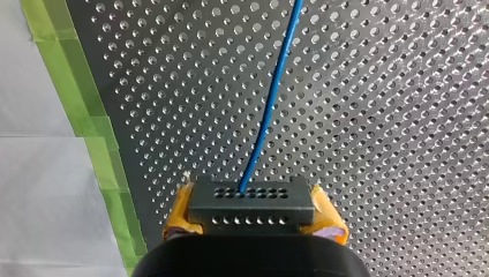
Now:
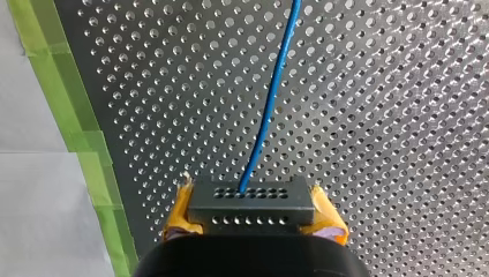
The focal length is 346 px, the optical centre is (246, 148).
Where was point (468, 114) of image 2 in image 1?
[469, 103]
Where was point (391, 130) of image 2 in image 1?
[392, 118]
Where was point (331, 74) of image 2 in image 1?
[335, 62]
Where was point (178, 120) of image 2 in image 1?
[183, 106]
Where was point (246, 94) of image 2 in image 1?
[250, 81]
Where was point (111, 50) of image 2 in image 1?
[117, 36]
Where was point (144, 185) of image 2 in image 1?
[150, 169]
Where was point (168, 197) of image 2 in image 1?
[173, 182]
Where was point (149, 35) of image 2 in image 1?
[155, 21]
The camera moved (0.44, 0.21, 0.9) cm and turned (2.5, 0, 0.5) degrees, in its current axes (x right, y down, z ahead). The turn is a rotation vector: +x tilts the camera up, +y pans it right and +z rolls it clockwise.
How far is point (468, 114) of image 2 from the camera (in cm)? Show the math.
Match in image 1: (469, 103)
Lens distortion: small
With the camera's turn undone = (469, 103) rotated by (-2.5, 0, -0.5) degrees = (468, 116)
Parallax in y = 116 - 114 = 2 px, too small to triangulate
Depth ~ 38.9 cm
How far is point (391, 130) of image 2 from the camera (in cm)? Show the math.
Match in image 1: (392, 118)
Lens distortion: small
With the camera's turn undone = (392, 118) rotated by (-2.5, 0, -0.5) degrees = (391, 132)
Parallax in y = 132 - 130 = 2 px, too small to triangulate
Depth ~ 40.3 cm
